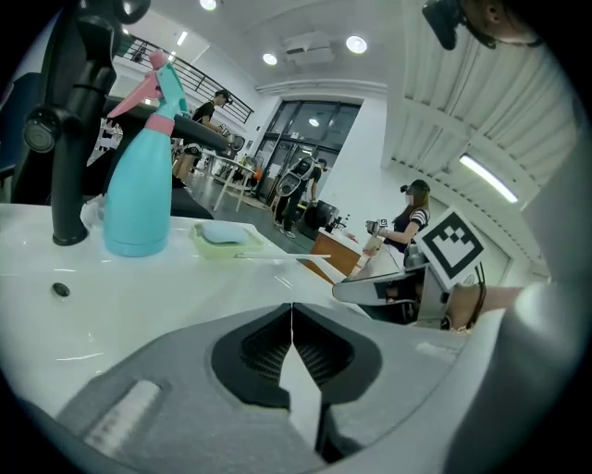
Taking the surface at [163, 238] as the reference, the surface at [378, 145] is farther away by 9 feet.
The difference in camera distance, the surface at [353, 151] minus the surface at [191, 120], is 10 feet.
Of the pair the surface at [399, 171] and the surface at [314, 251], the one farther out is the surface at [399, 171].
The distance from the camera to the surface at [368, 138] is 10 feet.
